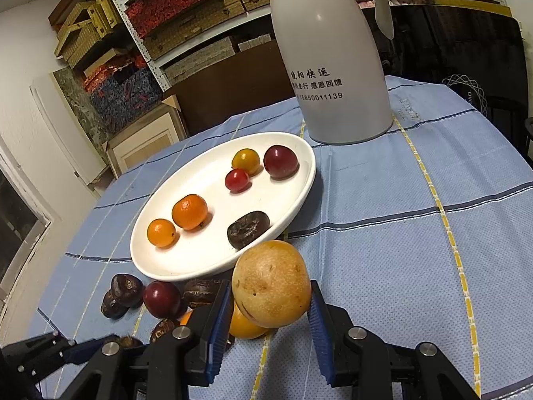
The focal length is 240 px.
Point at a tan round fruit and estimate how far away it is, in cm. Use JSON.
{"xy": [269, 280], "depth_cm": 10.2}
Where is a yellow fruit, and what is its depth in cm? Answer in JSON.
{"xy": [241, 328], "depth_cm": 15.9}
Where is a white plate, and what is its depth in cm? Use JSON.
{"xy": [202, 253], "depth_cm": 25.6}
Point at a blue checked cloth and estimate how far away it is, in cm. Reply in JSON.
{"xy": [368, 233], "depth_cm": 20.2}
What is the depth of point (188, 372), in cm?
6.5
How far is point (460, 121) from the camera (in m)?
0.235
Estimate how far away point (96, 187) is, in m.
1.256
